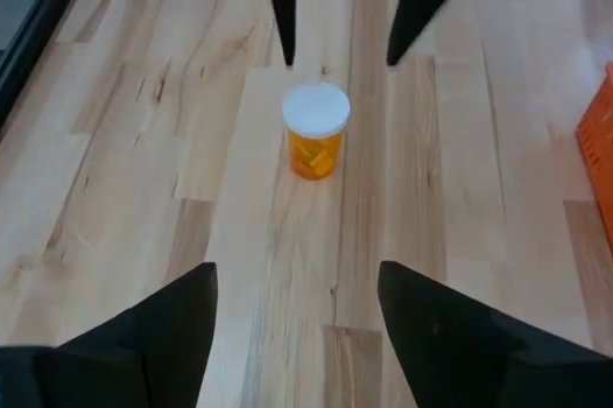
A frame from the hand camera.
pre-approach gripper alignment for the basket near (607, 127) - 230 millimeters right; 22 millimeters up
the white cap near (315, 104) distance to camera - 257 millimeters
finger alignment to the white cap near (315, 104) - 22 millimeters right; 37 millimeters up
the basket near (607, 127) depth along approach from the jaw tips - 174 millimeters
